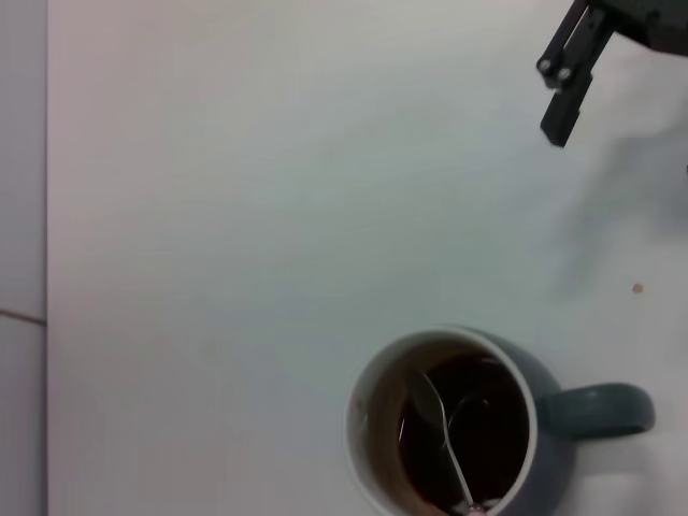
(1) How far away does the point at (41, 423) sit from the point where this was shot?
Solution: 18.5 inches, roughly.
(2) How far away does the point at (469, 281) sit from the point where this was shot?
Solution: 14.1 inches, roughly.
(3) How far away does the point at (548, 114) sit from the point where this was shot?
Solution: 11.0 inches, roughly.
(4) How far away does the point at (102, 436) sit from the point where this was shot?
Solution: 17.4 inches, roughly.
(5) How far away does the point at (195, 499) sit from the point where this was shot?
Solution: 15.6 inches, roughly.
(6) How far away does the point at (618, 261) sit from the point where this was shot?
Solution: 12.9 inches, roughly.
